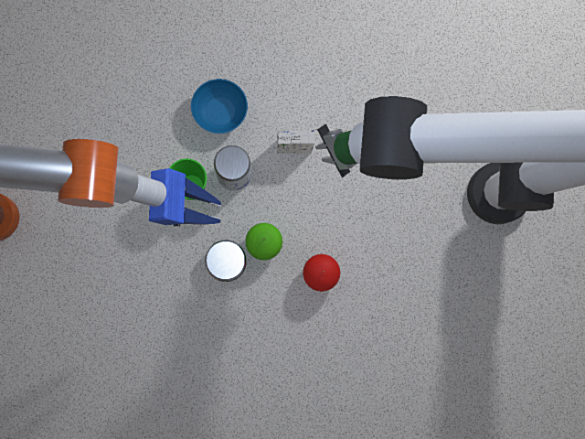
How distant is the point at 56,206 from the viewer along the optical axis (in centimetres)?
147.8

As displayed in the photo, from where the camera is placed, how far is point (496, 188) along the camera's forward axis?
141.3cm

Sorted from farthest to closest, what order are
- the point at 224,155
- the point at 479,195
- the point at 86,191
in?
1. the point at 479,195
2. the point at 224,155
3. the point at 86,191

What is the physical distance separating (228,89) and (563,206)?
0.771 m

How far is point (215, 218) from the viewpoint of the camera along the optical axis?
1.232 meters

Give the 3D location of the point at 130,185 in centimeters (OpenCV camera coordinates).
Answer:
(-23.4, -5.0, 101.4)

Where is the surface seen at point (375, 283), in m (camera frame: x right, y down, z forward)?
(0.175, 0.136, 1.485)

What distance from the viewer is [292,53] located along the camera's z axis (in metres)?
1.549

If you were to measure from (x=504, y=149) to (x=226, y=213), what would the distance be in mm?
646

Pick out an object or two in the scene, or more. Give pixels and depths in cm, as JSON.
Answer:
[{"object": "bowl", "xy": [218, 106], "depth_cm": 152.0}, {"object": "can", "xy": [225, 261], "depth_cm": 144.3}]

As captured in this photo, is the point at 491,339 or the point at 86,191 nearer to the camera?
the point at 86,191

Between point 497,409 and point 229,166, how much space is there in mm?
746

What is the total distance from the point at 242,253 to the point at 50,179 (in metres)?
0.565

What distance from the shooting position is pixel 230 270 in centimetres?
144.1

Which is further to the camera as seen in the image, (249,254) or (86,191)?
(249,254)

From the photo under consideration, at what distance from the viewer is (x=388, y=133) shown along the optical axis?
1078 mm

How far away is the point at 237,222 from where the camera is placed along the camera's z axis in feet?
4.890

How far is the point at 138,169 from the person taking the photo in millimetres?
1497
